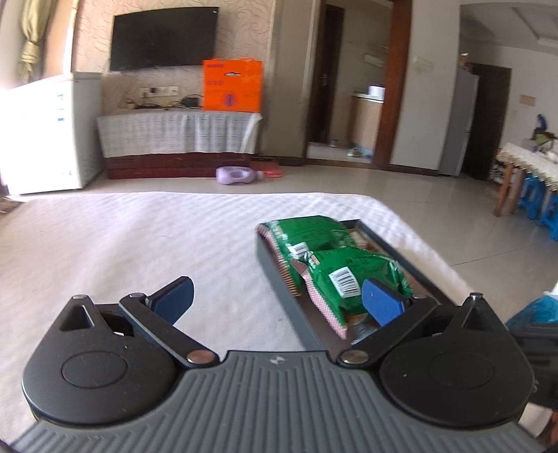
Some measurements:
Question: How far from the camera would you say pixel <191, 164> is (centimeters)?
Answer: 187.2 cm

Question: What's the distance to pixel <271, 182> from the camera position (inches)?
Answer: 78.3 in

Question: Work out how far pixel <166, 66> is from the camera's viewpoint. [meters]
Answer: 1.755 m

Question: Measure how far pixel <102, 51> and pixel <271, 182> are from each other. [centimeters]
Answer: 201.7 cm

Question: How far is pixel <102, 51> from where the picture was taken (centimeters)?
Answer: 155.5 cm

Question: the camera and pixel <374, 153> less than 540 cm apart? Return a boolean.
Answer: true

